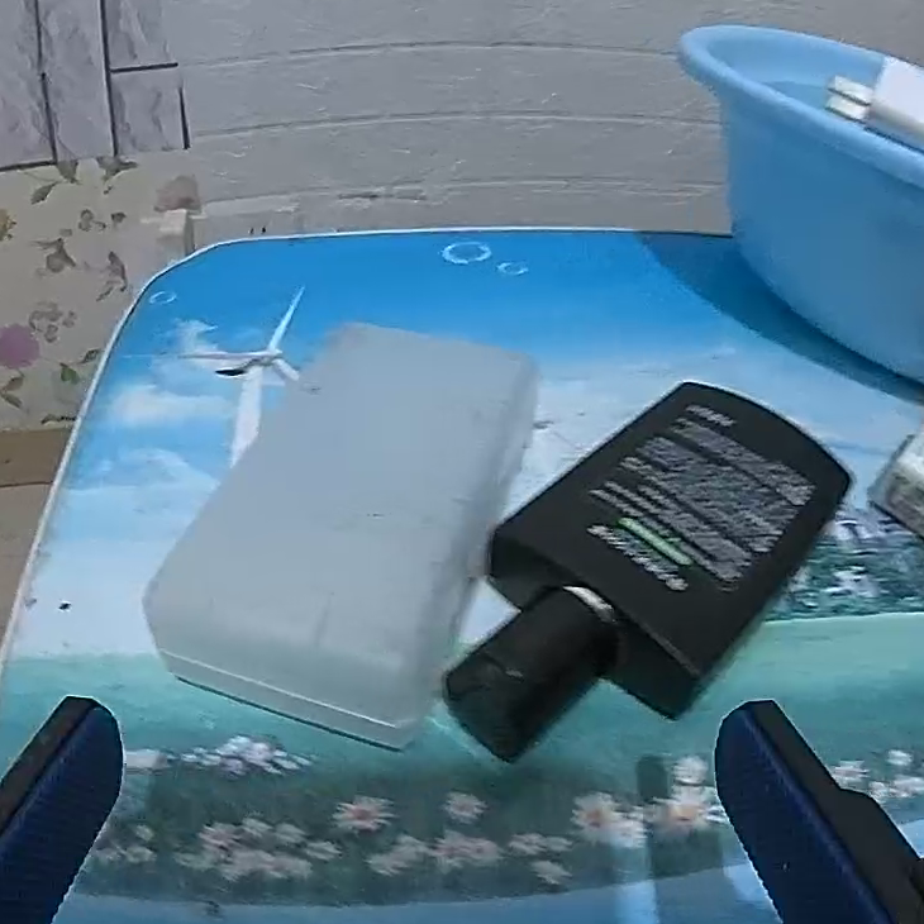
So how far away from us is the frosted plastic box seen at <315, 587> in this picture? 15.1 centimeters.
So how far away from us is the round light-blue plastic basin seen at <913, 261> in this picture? 21.0 centimeters.
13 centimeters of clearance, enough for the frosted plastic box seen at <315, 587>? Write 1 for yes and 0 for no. 1
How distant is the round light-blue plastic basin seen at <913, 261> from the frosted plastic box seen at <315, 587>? Roughly 21.4 centimeters.
